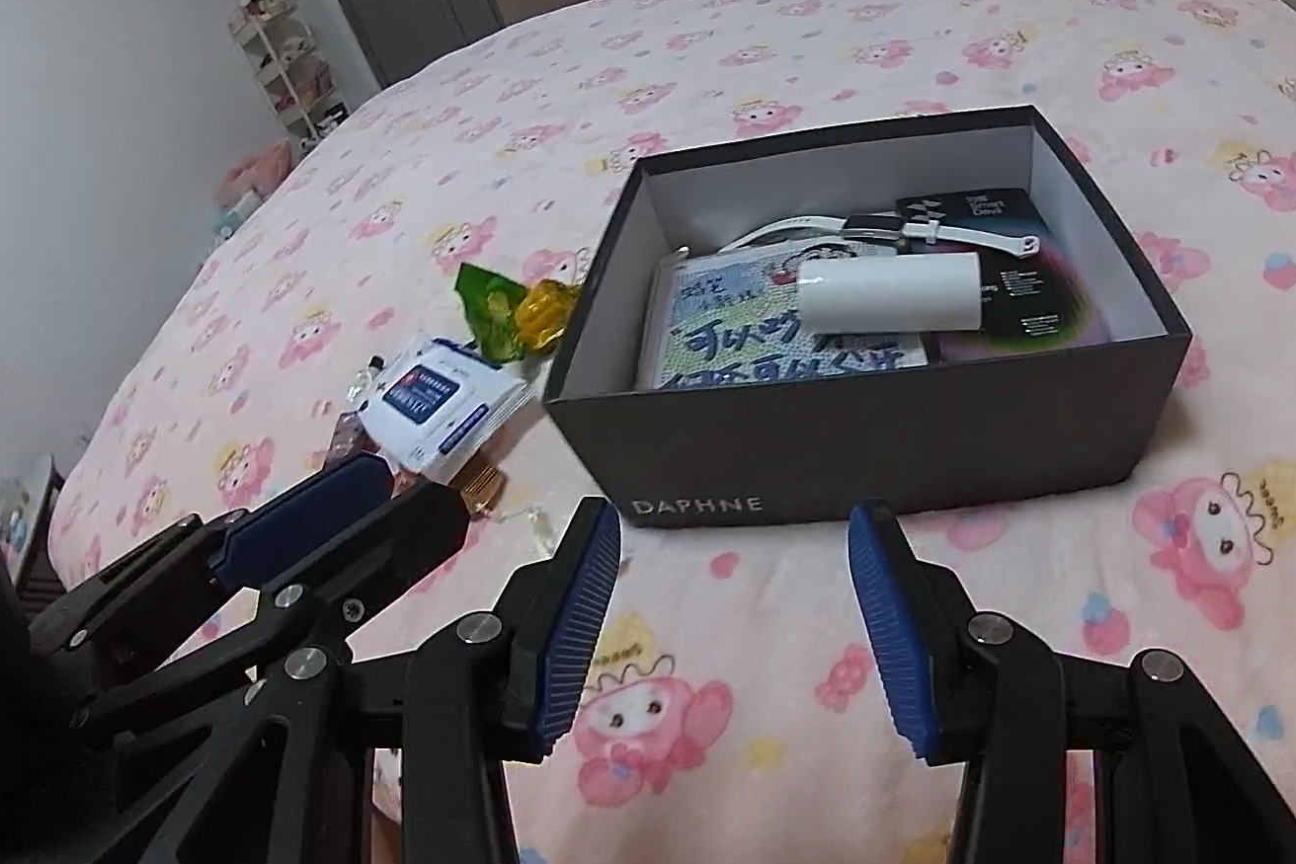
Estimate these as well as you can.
Toward which side of the frame must the cartoon booklet be moved to get to the black packet? Say left or right.
right
If the camera stays put, does the white roll need to go right or left to end up horizontally centred?
left
Check this for me: is the white roll wider than 7.1 cm?
no
Which direction in the image, down or up, should the white roll be moved toward the dark grey box @ (x=869, y=438)?
down
Where is the white-strapped watch vertically in the frame compared to the dark grey box @ (x=869, y=438), up or down?
up
